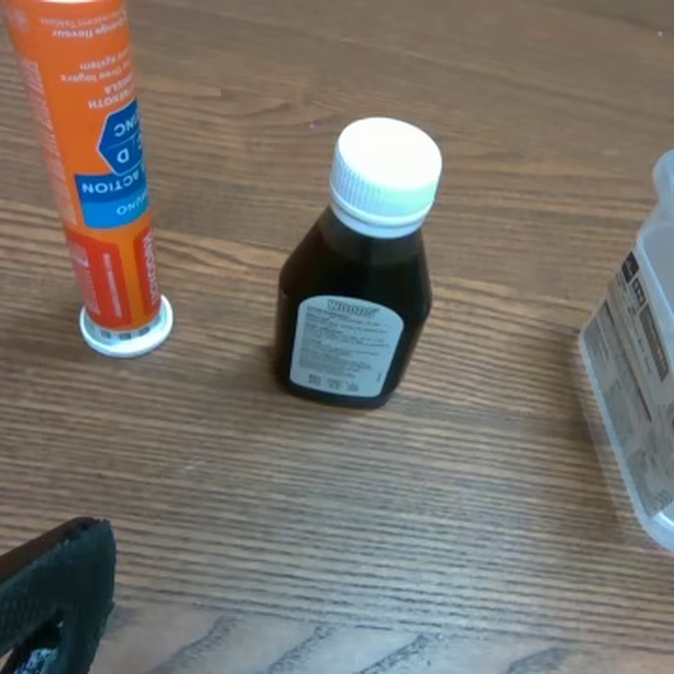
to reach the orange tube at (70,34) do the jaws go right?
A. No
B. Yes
A
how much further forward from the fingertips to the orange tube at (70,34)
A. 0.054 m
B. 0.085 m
B
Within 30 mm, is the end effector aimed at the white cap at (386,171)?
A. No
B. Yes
A
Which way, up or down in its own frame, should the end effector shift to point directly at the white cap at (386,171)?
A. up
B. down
A
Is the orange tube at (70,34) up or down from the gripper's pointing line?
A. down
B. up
B
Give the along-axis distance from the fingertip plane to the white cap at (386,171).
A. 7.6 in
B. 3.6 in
B
